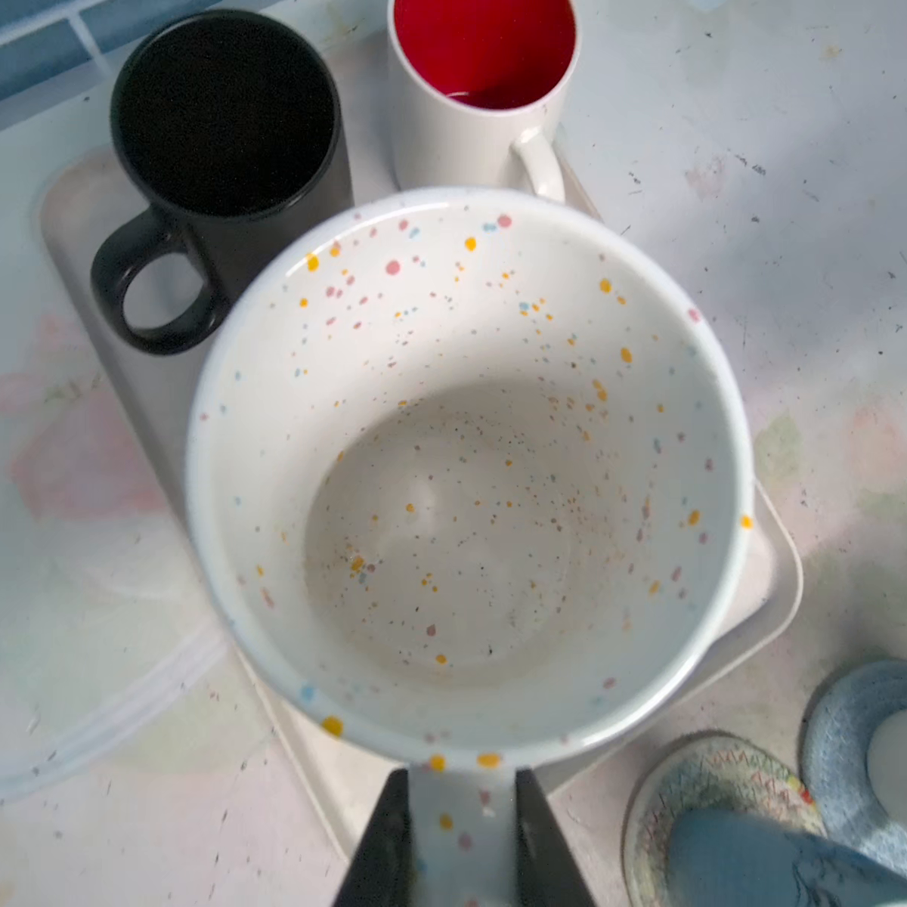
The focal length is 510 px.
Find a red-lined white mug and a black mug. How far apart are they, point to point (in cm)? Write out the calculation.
Red-lined white mug: pixel (493, 143), depth ≈ 22.3 cm
Black mug: pixel (227, 102), depth ≈ 21.5 cm
Gap across the image ≈ 11.4 cm
Depth gap = 22.3 - 21.5 = 0.8 cm
Total distance = √(gap across the image² + depth gap²) = √(11.4² + 0.8²) = 11.4 cm
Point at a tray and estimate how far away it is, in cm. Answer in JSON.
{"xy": [91, 199], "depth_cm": 27.9}
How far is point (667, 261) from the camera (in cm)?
30.3
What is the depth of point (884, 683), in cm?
27.4
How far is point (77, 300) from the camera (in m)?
0.27
